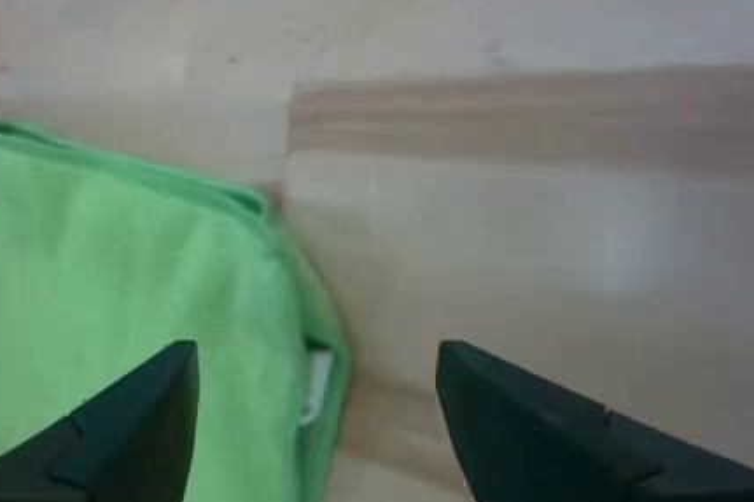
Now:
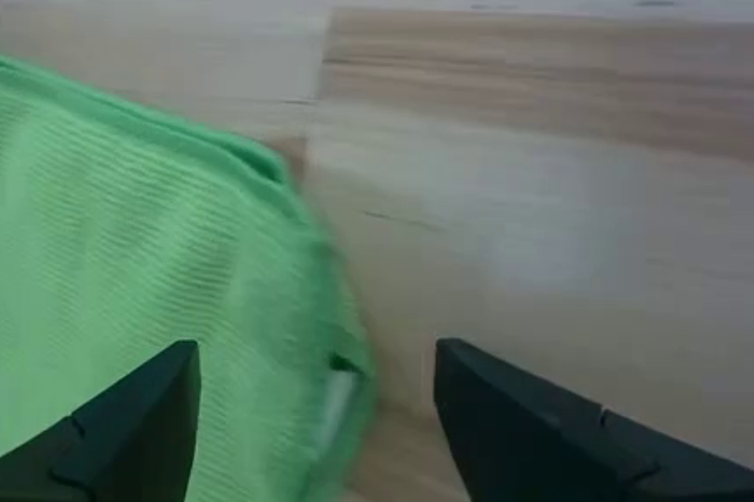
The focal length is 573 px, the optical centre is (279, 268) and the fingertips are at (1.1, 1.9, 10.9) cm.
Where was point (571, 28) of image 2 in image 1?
[455, 85]
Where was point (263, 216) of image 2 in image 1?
[252, 239]
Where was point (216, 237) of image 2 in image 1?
[222, 258]
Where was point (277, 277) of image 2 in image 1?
[266, 284]
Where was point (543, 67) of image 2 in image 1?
[441, 113]
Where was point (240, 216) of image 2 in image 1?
[237, 241]
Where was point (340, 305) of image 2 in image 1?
[316, 301]
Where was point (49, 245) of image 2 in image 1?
[103, 280]
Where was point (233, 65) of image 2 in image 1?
[230, 132]
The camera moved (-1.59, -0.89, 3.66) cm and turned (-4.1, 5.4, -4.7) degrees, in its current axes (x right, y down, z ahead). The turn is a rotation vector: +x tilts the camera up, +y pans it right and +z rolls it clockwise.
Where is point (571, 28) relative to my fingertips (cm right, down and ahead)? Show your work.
In image 1: (455, 85)
Lens distortion: small
Corrected for the turn = (455, 85) rotated by (4.1, -5.4, 4.7) degrees = (417, 57)
Shift in x = 417 - 571 = -154 px
Pixels from centre = 417 - 279 = 138 px
Depth = (focal length · move right - pixels from centre · move ahead) / shift = (573 · (-1.59) - 138 · 3.66) / (-154) = (-911.07 - 505.08) / (-154) = -1416.15 / (-154) = 9.2 cm
Right of the camera = (x - centre x) · depth / focal length = (571 - 279) · 9.2 / 573 = 4.7 cm
Down from the camera = (y - centre y) · depth / focal length = (28 - 268) · 9.2 / 573 = -3.9 cm
Offset = (right, down, depth) - fingertips = (4.7, -3.9, 9.2) - (1.1, 1.9, 10.9) = (3.6, -5.8, -1.7) cm
Between the fingers? no
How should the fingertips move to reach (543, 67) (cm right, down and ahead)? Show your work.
In image 1: (441, 113)
Lens distortion: small
Corrected for the turn = (441, 113) rotated by (4.1, -5.4, 4.7) degrees = (401, 84)
Shift in x = 401 - 543 = -142 px
Pixels from centre = 401 - 279 = 122 px
Depth = (focal length · move right - pixels from centre · move ahead) / shift = (573 · (-1.59) - 122 · 3.66) / (-142) = (-911.07 - 446.52) / (-142) = -1357.59 / (-142) = 9.6 cm
Right of the camera = (x - centre x) · depth / focal length = (543 - 279) · 9.6 / 573 = 4.4 cm
Down from the camera = (y - centre y) · depth / focal length = (67 - 268) · 9.6 / 573 = -3.4 cm
Offset = (right, down, depth) - fingertips = (4.4, -3.4, 9.6) - (1.1, 1.9, 10.9) = (3.3, -5.3, -1.3) cm
Between the fingers? no
